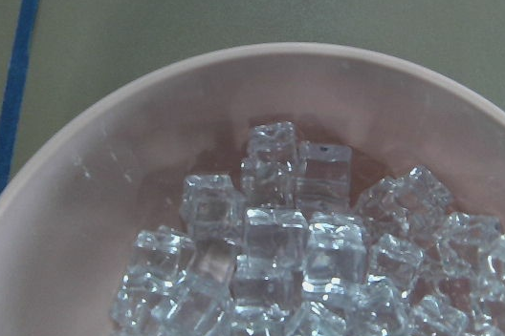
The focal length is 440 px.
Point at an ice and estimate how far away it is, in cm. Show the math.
Pixel: (275, 233)
Edges: (244, 236), (306, 240)
Apparent size = √((306 − 244)² + (240 − 236)²) = 62 px
Physical size ≈ 2.5 cm
Depth = focal length × physical size / apparent size = 440 × 2.5 / 62 = 17.7 cm
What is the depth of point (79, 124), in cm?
12.9
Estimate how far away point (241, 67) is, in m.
0.137
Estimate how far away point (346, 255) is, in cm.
17.1
